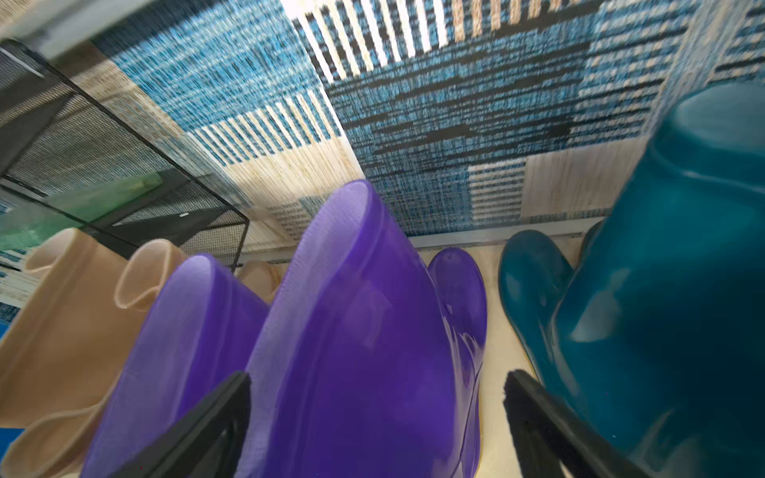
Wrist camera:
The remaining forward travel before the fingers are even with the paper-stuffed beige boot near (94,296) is 12.8 centimeters.
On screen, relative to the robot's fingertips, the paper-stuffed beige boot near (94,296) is higher.
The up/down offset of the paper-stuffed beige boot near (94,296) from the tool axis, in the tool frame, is 6.4 centimeters down.
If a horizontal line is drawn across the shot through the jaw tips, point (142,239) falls above it.
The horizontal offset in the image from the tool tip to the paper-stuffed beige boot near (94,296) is 25.6 centimeters left.
